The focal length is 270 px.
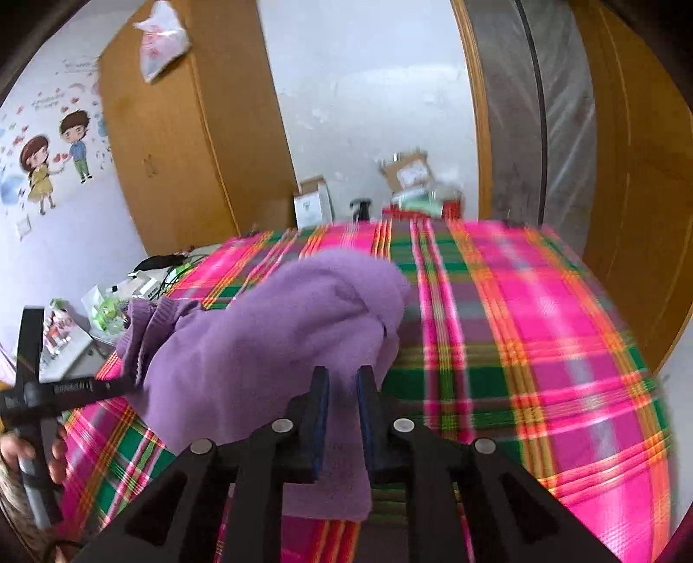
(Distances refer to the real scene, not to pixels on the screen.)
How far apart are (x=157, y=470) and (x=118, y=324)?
2.425ft

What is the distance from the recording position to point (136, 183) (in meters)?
0.94

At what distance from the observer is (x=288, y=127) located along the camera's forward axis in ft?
3.77

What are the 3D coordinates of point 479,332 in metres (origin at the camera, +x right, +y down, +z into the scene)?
(0.136, 0.029, 0.242)

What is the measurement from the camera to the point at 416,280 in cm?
33.4

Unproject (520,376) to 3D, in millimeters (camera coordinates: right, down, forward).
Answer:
(156, 63, 190)

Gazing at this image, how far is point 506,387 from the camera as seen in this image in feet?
0.61

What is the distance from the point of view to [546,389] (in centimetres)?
17.1

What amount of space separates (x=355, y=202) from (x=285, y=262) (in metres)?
0.96

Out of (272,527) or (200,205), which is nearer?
(272,527)

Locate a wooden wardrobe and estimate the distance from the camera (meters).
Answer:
(173, 139), 0.746 meters

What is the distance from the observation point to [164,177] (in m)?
0.88

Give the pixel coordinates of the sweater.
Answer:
(269,338)

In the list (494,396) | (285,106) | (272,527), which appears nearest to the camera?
(272,527)

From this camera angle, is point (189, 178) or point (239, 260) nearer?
point (239, 260)

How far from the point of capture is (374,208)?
1307 mm

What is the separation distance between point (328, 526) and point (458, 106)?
1.36 metres

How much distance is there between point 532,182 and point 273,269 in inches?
59.87

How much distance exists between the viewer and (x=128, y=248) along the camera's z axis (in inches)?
44.48
